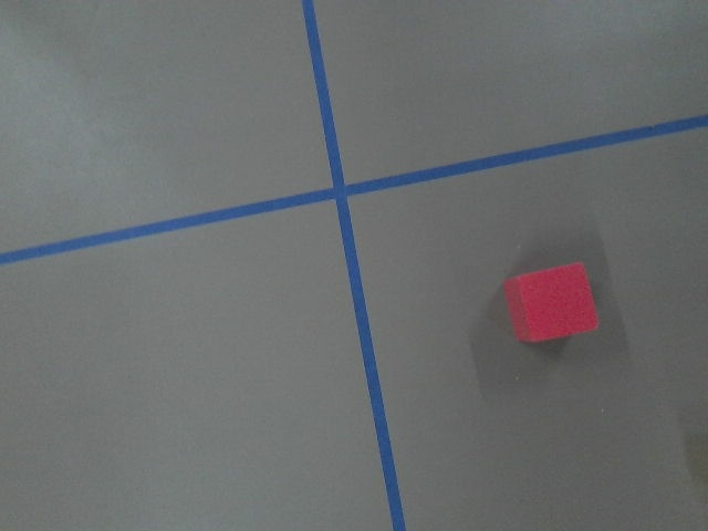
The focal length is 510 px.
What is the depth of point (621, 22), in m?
0.436
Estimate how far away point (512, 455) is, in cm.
41.6
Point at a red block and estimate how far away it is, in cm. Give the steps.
Pixel: (551, 303)
Opposite edges: (510, 313), (592, 294)
Apparent span = √((592 − 510)² + (313 − 294)²) = 84 px
Actual span ≈ 6.5 cm
Distance from the camera = focal length × actual span ÷ apparent span = 510 × 6.5 ÷ 84 = 39.5 cm
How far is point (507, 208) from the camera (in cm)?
43.1
